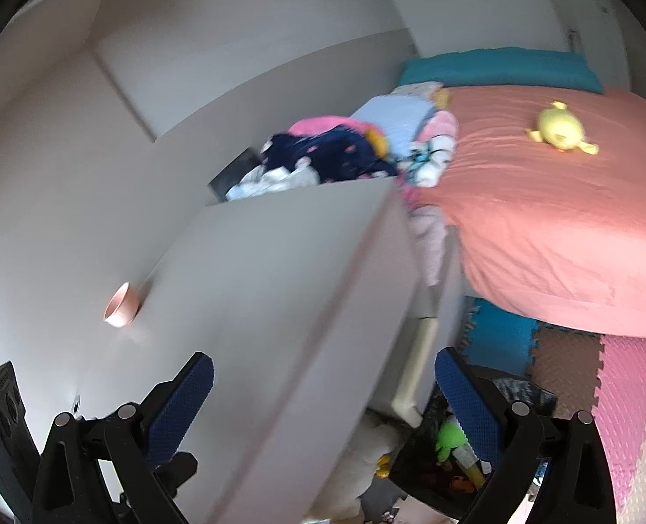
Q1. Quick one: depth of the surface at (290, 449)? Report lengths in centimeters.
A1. The surface at (290, 449) sits about 19.4 cm away.

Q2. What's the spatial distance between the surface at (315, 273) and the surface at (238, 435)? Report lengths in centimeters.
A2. The distance is about 16.1 cm.

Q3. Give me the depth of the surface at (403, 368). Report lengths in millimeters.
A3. It's 458 mm away.

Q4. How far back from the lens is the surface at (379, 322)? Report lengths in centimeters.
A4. I'd say 30.4 cm.

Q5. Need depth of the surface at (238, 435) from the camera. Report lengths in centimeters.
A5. It's roughly 17.0 cm from the lens.

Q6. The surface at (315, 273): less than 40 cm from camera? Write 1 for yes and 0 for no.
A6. 1

